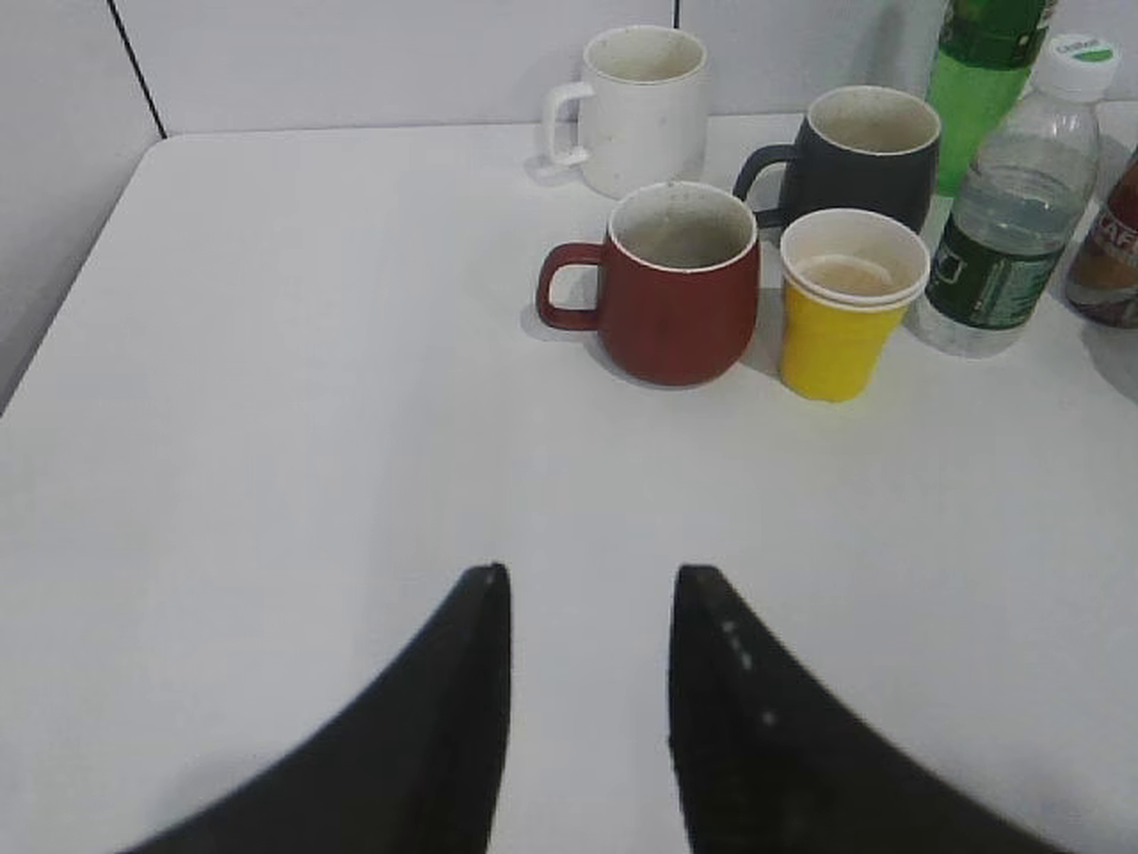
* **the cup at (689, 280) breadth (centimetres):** 9
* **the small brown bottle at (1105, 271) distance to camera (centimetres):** 49
